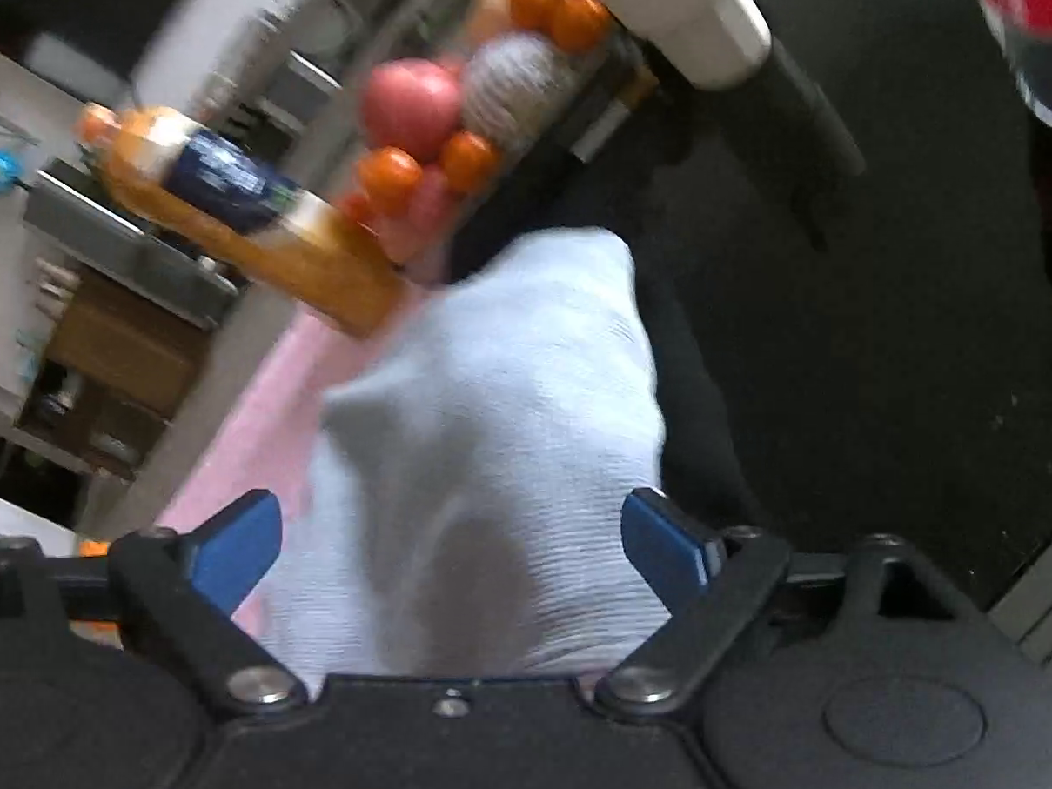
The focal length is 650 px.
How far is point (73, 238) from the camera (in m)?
2.111
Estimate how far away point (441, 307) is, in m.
0.290
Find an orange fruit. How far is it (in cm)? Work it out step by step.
Pixel: (467, 158)
Edges: (450, 187), (483, 137)
Span in the image = √((483 - 450)² + (187 - 137)²) = 60 px
Real span ≈ 3.9 cm
Distance = focal length × real span / span in the image = 650 × 3.9 / 60 = 42.2 cm
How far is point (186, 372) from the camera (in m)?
2.377
